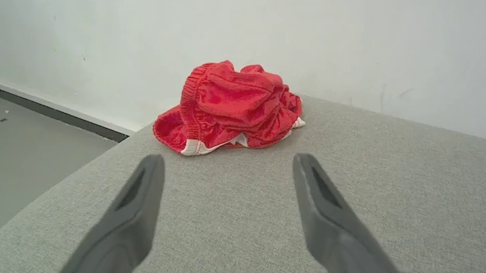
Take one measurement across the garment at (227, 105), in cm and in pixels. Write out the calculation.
True size ~ 18.1 cm
Edge pixels: (162, 114), (299, 97)
Size in pixels = sqrt((299 - 162)**2 + (114 - 97)**2) = 138 px
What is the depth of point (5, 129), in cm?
107.9
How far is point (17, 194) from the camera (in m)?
0.81
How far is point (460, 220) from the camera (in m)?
0.28
